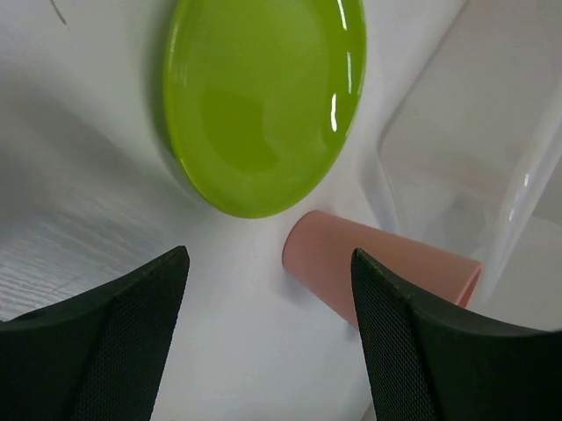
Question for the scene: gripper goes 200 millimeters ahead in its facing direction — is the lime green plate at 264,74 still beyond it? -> No.
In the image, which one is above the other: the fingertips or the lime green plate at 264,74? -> The lime green plate at 264,74.
